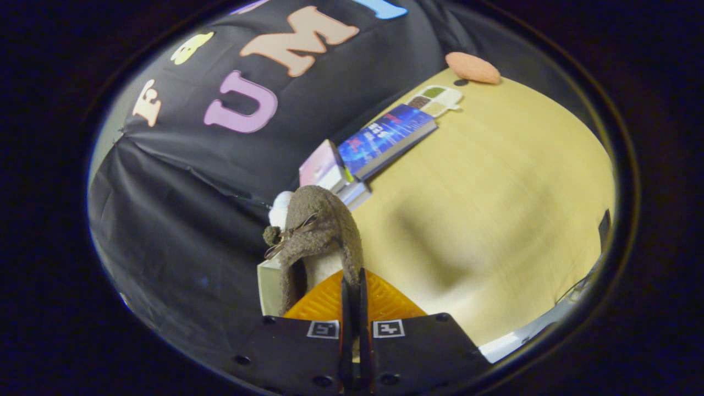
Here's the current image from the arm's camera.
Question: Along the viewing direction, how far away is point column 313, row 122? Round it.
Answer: ~0.69 m

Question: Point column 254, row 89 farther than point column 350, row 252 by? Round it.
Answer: ~0.35 m

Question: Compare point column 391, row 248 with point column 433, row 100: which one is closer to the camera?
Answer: point column 391, row 248

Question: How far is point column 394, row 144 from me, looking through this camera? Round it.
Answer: ~0.41 m

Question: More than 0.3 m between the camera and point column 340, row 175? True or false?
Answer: true

